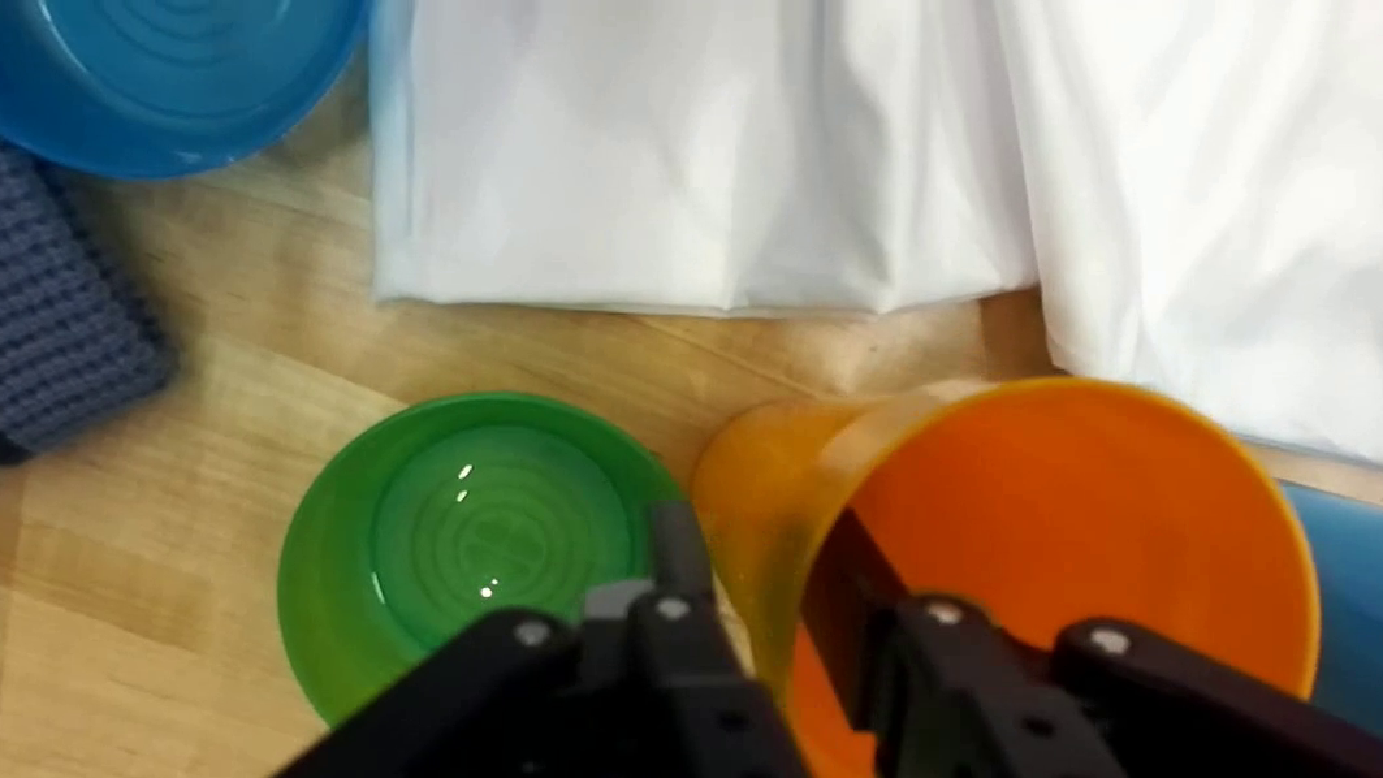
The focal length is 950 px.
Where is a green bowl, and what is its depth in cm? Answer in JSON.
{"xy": [472, 515], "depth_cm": 30.3}
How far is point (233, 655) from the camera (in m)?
0.317
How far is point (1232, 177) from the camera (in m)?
0.281
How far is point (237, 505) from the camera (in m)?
0.303
